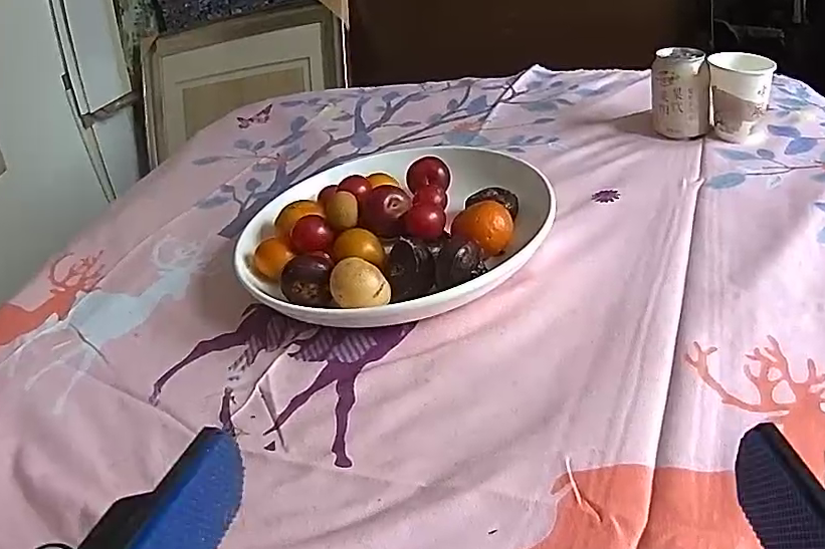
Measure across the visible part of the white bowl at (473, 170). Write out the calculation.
True size ≈ 25.4 cm
Edges: (234, 259), (553, 214)
Size in pixels = sqrt((553 - 234)^2 + (259 - 214)^2) = 322 px
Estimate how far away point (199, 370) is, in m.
0.399
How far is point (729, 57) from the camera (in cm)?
60.6
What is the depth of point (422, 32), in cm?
142.2
